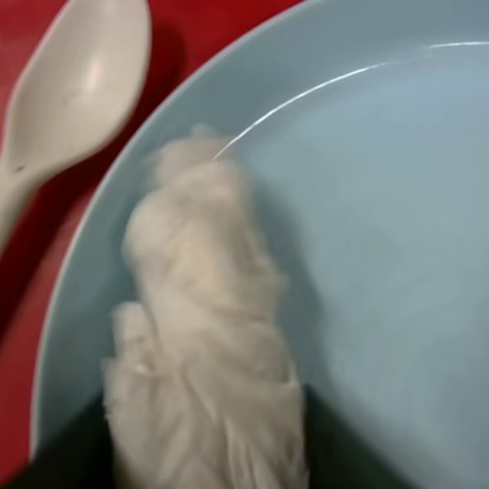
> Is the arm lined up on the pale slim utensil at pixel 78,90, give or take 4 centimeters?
No
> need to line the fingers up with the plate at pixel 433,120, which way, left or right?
Right
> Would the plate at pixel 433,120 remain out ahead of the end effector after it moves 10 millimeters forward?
Yes
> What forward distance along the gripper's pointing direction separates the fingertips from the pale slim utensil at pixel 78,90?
About 4.9 centimeters
